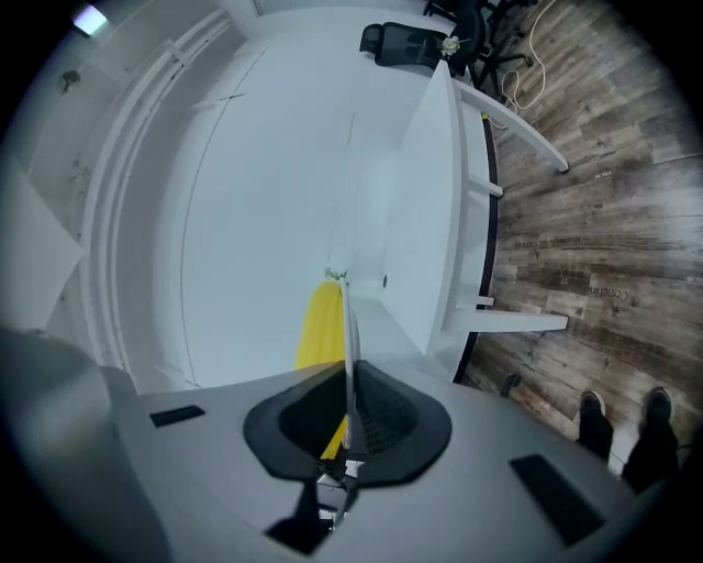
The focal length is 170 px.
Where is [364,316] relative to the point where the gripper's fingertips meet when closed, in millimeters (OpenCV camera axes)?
(81, 158, 863)

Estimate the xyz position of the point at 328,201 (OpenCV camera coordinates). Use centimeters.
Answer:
(-13.0, -45.1, 89.2)

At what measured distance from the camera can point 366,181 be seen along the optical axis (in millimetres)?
887

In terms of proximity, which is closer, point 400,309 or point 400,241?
point 400,309

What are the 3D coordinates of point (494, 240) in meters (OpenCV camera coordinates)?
(1.010, -0.285, 0.942)

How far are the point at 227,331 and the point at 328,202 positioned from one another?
1.067m

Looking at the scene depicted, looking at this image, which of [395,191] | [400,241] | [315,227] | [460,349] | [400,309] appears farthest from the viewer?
[460,349]

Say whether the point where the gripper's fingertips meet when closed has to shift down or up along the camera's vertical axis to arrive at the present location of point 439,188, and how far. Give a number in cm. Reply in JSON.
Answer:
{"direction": "up", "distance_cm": 27.2}

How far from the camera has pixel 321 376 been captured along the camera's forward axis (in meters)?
0.085

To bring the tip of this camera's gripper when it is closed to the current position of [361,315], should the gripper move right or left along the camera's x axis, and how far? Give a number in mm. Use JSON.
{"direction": "right", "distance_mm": 67}

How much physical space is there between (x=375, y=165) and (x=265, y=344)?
1.319 metres

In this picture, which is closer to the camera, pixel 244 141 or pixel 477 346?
pixel 244 141

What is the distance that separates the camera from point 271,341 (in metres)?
0.974

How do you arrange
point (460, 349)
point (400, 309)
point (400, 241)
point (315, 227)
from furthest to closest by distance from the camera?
point (460, 349) > point (315, 227) > point (400, 241) > point (400, 309)

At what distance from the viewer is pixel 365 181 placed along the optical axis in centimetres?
88.6

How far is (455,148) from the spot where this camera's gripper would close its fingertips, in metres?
0.437

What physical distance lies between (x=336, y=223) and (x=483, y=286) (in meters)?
1.072

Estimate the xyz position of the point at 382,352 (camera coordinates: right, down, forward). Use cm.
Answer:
(19.6, 45.4, 99.0)

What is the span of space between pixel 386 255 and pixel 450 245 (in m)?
0.559

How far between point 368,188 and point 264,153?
2.344 feet

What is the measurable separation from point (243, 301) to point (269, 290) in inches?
8.04

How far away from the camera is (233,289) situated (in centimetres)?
92.4

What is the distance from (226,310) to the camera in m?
0.935

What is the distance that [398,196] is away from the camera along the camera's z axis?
734 mm

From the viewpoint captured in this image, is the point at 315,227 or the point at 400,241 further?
the point at 315,227

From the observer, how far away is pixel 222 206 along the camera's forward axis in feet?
2.825

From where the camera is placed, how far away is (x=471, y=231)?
36.81 inches
